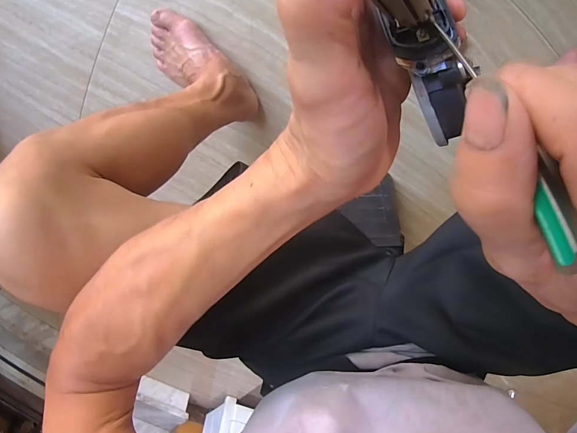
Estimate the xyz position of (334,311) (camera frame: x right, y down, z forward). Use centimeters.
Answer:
(4.8, 9.9, 37.1)

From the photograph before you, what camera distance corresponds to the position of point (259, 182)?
0.559 ft

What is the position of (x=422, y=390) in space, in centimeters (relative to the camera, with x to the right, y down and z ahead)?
(11.5, 15.1, 27.5)

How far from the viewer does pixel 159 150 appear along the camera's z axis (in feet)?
1.146

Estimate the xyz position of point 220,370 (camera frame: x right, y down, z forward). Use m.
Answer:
(-0.315, 0.680, 1.510)

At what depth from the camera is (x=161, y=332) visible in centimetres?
20.7

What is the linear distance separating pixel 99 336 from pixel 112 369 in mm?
27

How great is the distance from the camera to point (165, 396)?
4.122 ft

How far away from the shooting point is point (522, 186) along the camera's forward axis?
0.250 feet

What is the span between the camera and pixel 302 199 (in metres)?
0.167

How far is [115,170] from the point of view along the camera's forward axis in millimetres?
299

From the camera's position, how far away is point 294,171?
0.163 metres

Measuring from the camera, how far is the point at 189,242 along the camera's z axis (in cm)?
18.5
